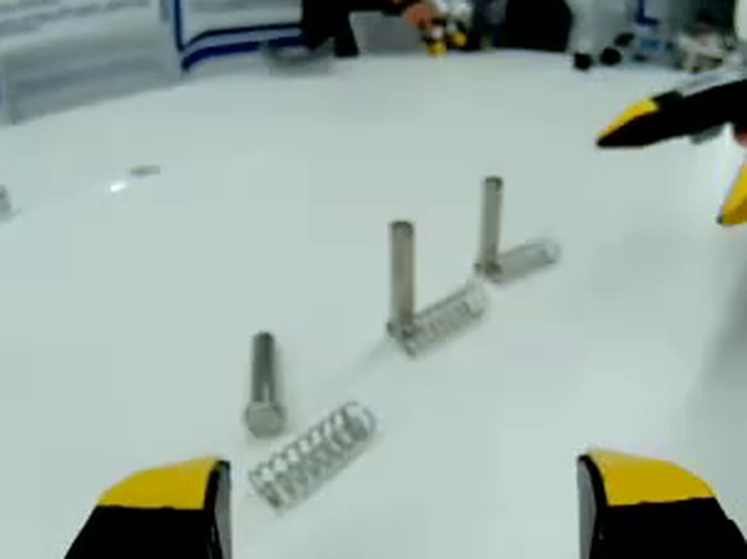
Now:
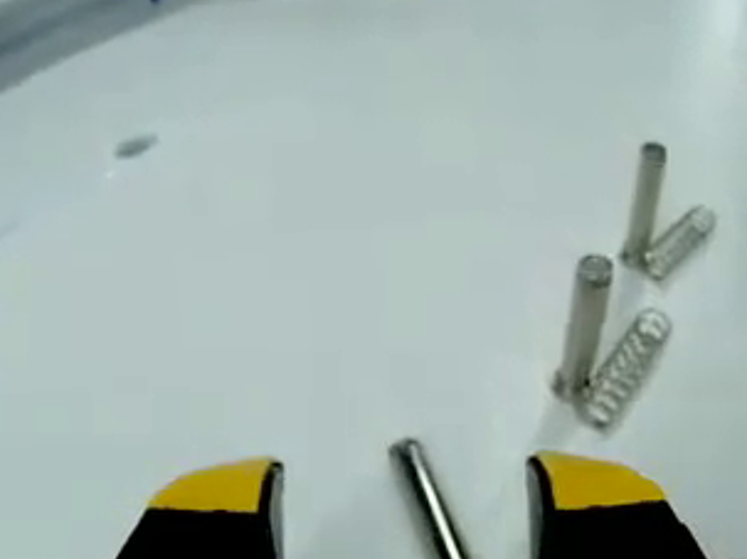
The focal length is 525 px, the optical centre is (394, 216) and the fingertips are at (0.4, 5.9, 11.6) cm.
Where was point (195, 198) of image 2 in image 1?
[188, 205]
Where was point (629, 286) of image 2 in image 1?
[471, 282]
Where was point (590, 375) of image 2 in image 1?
[412, 319]
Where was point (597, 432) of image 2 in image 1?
[408, 356]
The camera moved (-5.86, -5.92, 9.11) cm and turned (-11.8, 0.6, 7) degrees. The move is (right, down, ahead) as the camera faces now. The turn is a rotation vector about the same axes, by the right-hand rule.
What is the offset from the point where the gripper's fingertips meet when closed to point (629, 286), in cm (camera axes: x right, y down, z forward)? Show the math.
In image 1: (471, 282)
Lens distortion: too large to triangulate
Depth by eye ≈ 21.0 cm
Right of the camera ≈ 10.2 cm
Down from the camera ≈ 3.1 cm
From the fingertips = (right, down, depth) − fingertips = (10.2, 3.1, 21.0) − (0.4, 5.9, 11.6) = (9.8, -2.8, 9.4) cm
Would closing now pinch that exact spot? no
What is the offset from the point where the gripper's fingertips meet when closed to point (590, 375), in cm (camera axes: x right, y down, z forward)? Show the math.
In image 1: (412, 319)
Lens distortion: too large to triangulate
Depth by eye ≈ 16.8 cm
Right of the camera ≈ 6.8 cm
Down from the camera ≈ 5.6 cm
From the fingertips = (right, down, depth) − fingertips = (6.8, 5.6, 16.8) − (0.4, 5.9, 11.6) = (6.4, -0.3, 5.2) cm
Would closing now pinch that exact spot? no
